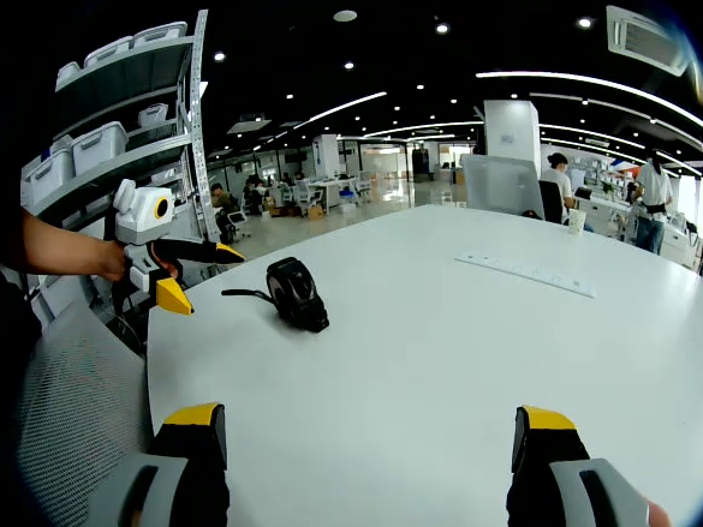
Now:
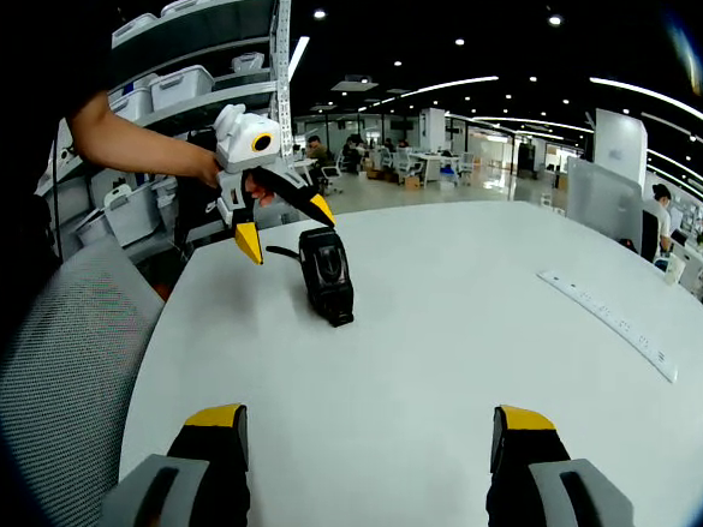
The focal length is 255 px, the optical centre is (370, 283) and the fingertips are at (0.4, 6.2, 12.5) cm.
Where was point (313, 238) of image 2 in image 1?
[282, 267]
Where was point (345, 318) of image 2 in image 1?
[324, 323]
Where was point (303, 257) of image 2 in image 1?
[275, 286]
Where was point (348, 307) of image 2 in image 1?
[323, 315]
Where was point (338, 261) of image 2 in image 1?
[308, 280]
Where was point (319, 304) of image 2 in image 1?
[298, 319]
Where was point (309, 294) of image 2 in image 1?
[283, 316]
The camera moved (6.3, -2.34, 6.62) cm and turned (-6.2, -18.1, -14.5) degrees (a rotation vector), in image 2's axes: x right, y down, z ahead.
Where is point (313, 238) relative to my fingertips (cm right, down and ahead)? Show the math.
In image 1: (282, 267)
Lens distortion: small
Corrected for the turn = (282, 267) rotated by (6.2, 18.1, 14.5) degrees = (374, 230)
Parallax in x = 374 - 313 = 61 px
Pixels from centre = 374 - 370 = 4 px
Depth = (focal length * move right - pixels from centre * move ahead) / parallax = (255 * 6.3 - 4 * 6.62) / 61 = (1606.5 - 26.48) / 61 = 1580.02 / 61 = 25.9 cm
Right of the camera: about -6.1 cm
Down from the camera: about -4.7 cm
Offset = (right, down, depth) - fingertips = (-6.1, -4.7, 25.9) - (0.4, 6.2, 12.5) = (-6.5, -10.9, 13.4) cm
Would the fingertips close on that exact spot? no
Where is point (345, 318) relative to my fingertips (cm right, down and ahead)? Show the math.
In image 1: (324, 323)
Lens distortion: small
Corrected for the turn = (324, 323) rotated by (6.2, 18.1, 14.5) degrees = (400, 292)
Parallax in x = 400 - 345 = 55 px
Pixels from centre = 400 - 370 = 30 px
Depth = (focal length * move right - pixels from centre * move ahead) / parallax = (255 * 6.3 - 30 * 6.62) / 55 = (1606.5 - 198.6) / 55 = 1407.9 / 55 = 25.6 cm
Right of the camera = (x - centre x) * depth / focal length = (345 - 370) * 25.6 / 255 = -2.5 cm
Down from the camera = (y - centre y) * depth / focal length = (318 - 283) * 25.6 / 255 = 3.5 cm
Offset = (right, down, depth) - fingertips = (-2.5, 3.5, 25.6) - (0.4, 6.2, 12.5) = (-2.9, -2.7, 13.1) cm
Would the fingertips close on that exact spot? no
